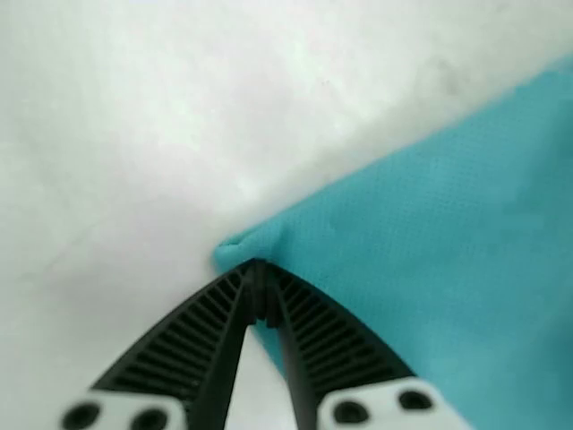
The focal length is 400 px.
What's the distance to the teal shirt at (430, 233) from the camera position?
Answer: 117mm
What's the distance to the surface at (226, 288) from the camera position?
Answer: 113mm
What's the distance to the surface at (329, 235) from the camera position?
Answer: 119mm
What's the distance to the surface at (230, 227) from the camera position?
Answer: 124mm
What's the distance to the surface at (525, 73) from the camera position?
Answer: 108mm
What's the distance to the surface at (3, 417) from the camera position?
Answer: 148mm
